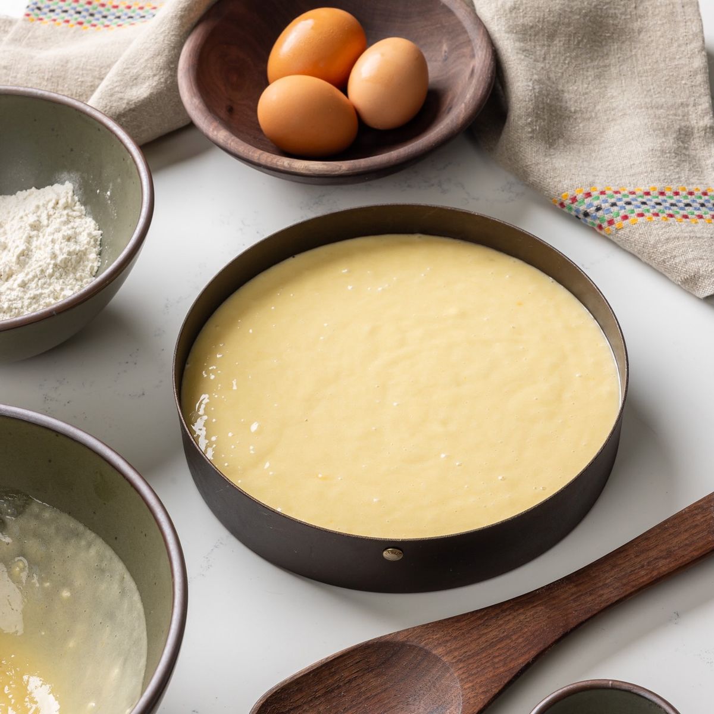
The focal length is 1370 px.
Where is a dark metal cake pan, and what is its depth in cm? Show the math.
Pixel: (398, 554)
Edge pixels: (398, 589), (402, 204)
Size in the image = sqrt((402 - 398)**2 + (589 - 204)**2) = 385 px
Physical size ~ 18.2 cm
Depth = focal length * physical size / size in the image = 1370 * 18.2 / 385 = 64.8 cm
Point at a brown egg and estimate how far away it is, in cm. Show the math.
Pixel: (318, 46)
Edge pixels: (268, 63), (363, 31)
Size in the image = sqrt((363 - 268)**2 + (63 - 31)**2) = 100 px
Physical size ~ 5.9 cm
Depth = focal length * physical size / size in the image = 1370 * 5.9 / 100 = 80.8 cm
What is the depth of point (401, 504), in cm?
65.1
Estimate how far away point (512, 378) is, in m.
0.701
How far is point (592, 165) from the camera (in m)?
0.811
